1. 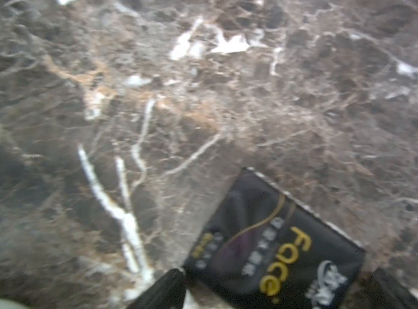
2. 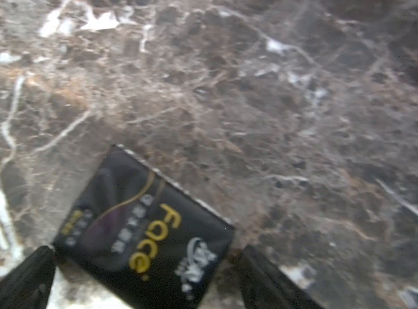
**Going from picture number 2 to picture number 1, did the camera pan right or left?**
Left

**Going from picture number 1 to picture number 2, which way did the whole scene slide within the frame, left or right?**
Left

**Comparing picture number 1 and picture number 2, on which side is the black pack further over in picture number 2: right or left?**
Left

